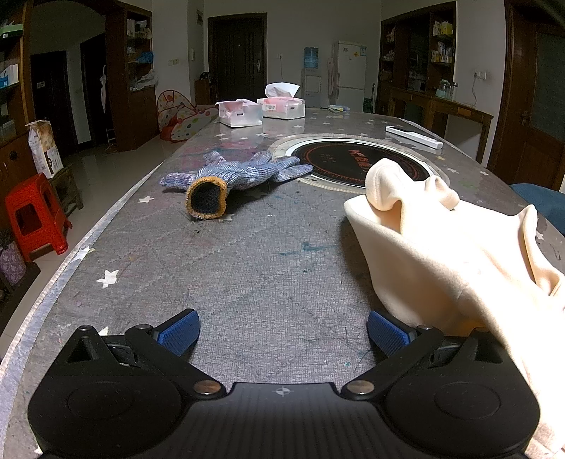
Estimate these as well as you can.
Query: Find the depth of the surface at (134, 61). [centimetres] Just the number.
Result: 246.2
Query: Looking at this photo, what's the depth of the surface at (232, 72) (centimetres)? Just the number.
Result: 381.5
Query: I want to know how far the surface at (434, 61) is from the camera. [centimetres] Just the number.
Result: 228.6
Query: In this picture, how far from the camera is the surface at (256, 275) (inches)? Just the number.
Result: 7.5
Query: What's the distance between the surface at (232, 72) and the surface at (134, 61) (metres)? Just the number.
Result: 1.854
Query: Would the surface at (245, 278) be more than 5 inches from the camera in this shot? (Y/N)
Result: Y
